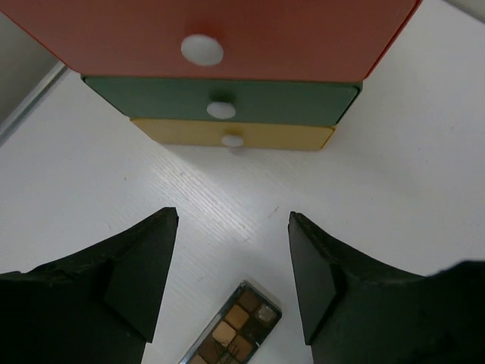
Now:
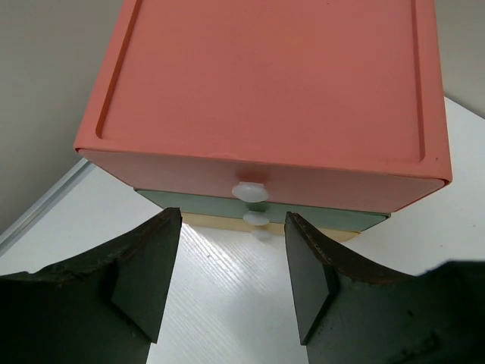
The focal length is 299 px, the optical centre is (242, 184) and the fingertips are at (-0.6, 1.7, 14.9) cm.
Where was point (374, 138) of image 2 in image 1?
out of view
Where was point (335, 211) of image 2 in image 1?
[302, 87]
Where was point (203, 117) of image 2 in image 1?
out of view
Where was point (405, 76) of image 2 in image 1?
out of view
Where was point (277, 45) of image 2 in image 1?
out of view
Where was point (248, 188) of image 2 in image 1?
[198, 39]
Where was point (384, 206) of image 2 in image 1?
[354, 67]
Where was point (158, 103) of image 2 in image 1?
out of view
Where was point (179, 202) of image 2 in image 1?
[136, 97]
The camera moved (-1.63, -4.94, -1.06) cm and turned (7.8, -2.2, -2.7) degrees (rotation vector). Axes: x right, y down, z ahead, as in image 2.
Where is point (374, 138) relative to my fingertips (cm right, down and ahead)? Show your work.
Same point in image 1: out of view, so can't triangulate
Depth ≈ 14.2 cm
Right of the camera = (x − centre x) × depth / focal length = (374 − 242) × 14.2 / 299 = 6.3 cm
Down from the camera = (y − centre y) × depth / focal length = (138 − 184) × 14.2 / 299 = -2.2 cm
Offset = (right, down, depth) − fingertips = (6.3, -2.2, 14.2) − (-0.6, 1.7, 14.9) = (6.9, -3.9, -0.7) cm
Would closing now pinch that exact spot? no
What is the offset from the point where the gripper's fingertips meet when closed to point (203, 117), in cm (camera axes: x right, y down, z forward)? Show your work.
Same point in image 1: out of view, so can't triangulate
Depth ≈ 15.5 cm
Right of the camera = (x − centre x) × depth / focal length = (203 − 242) × 15.5 / 299 = -2.0 cm
Down from the camera = (y − centre y) × depth / focal length = (117 − 184) × 15.5 / 299 = -3.5 cm
Offset = (right, down, depth) − fingertips = (-2.0, -3.5, 15.5) − (-0.6, 1.7, 14.9) = (-1.4, -5.2, 0.6) cm
Would closing now pinch that exact spot? no
